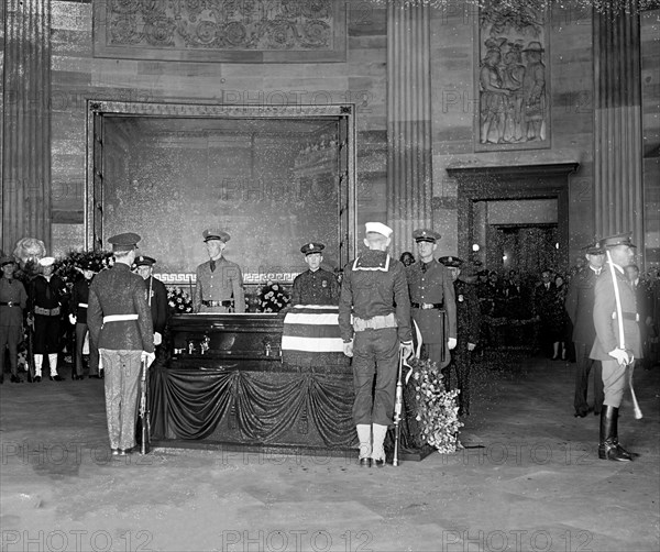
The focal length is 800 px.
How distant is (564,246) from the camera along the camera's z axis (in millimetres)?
13328

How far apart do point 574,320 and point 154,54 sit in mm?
9002

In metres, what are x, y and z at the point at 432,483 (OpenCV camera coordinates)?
(0.70, 1.41, 5.43)

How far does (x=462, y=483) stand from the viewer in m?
5.43

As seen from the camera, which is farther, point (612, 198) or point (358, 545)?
point (612, 198)

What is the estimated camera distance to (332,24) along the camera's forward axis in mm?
14266

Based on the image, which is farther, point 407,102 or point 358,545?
point 407,102

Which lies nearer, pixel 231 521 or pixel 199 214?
pixel 231 521

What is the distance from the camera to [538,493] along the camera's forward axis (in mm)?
5191

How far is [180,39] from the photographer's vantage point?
14.2 meters

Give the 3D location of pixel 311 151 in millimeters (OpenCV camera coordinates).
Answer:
(-321, -2209, 14117)

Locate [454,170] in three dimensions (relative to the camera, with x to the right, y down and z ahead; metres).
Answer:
(2.13, -1.80, 13.63)

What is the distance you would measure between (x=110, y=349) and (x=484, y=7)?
33.6ft

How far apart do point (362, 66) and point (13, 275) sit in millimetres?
6859

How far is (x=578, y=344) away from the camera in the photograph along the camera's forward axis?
8.27m

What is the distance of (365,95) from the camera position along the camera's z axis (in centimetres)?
1406

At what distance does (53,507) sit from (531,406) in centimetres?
543

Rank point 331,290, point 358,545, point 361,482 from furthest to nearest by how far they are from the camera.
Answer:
point 331,290 > point 361,482 > point 358,545

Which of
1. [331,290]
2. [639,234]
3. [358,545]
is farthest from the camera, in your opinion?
[639,234]

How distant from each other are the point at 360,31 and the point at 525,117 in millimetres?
3284

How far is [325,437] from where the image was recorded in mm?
6352

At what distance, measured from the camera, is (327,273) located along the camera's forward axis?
8.27 metres

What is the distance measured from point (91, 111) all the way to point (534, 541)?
1153 centimetres
